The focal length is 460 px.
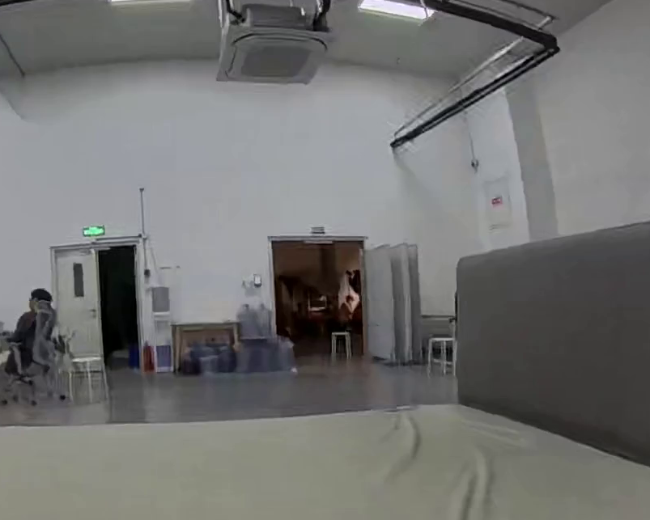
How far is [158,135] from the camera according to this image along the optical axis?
7.058 metres

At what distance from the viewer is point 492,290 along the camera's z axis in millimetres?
1441

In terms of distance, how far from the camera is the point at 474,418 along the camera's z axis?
1335 mm

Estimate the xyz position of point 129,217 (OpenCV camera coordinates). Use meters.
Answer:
(-2.971, -0.732, 6.744)

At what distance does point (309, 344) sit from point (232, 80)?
465.5 centimetres

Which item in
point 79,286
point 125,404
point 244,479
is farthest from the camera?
point 79,286

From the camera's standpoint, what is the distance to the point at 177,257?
6883 mm

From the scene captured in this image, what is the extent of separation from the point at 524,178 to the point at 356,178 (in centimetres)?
290.3

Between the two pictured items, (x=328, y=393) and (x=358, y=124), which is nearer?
(x=328, y=393)

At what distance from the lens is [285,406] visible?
13.565 ft

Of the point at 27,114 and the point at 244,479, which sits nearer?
the point at 244,479

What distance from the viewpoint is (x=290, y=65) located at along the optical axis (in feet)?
14.872

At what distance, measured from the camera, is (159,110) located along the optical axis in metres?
7.124

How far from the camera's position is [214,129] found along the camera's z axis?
7348 mm

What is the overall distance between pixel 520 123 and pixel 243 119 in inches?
188.46

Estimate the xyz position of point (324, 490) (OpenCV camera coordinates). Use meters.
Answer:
(0.017, 0.424, 0.796)

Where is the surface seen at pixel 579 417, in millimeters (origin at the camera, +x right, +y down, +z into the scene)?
(672, 347, 1044)

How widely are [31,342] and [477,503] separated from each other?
4.455 m

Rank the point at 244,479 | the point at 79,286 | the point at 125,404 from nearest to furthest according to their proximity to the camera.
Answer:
the point at 244,479
the point at 125,404
the point at 79,286

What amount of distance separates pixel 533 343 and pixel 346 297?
22.218 ft

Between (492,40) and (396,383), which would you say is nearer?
(396,383)

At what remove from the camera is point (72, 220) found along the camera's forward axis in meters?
6.452

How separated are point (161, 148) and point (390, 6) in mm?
4171
